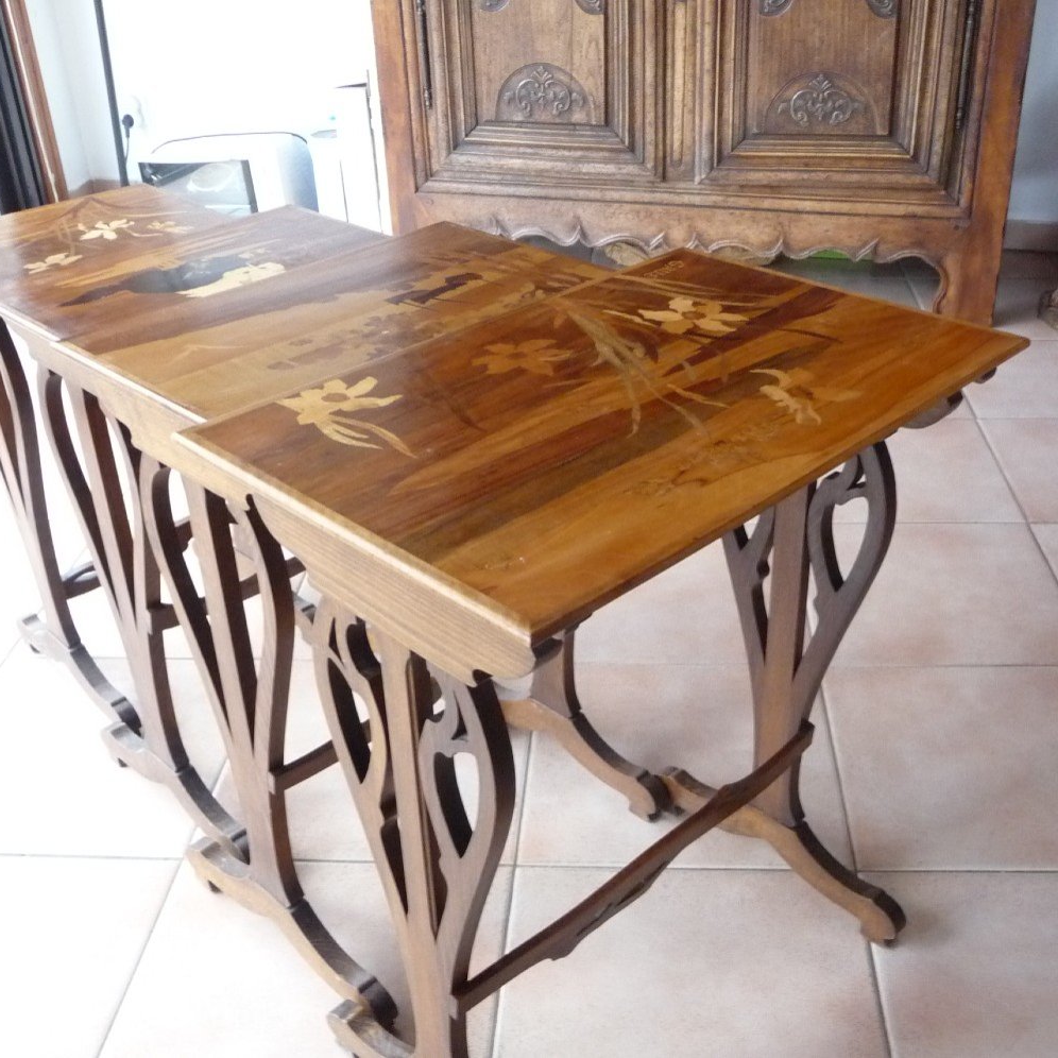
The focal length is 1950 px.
[INFO] depth reading for the pierced table leg at (250, 715): 6.8 feet
[INFO] the beige floor tile at (661, 744) z distance from camera: 7.9 feet
[INFO] approx. length of the pierced table leg at (250, 715): 2.1 feet
[INFO] length (the beige floor tile at (661, 744)): 1.2 feet
